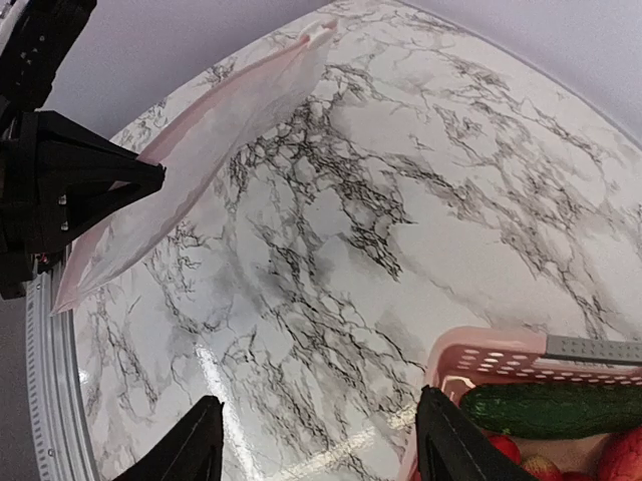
Query: Sorting detections by x descending, would the green cucumber come after or before an object sitting exactly at the image centre?
Result: before
Query: Which half of the photo, left or right, would you crop off to keep the green cucumber?
Result: left
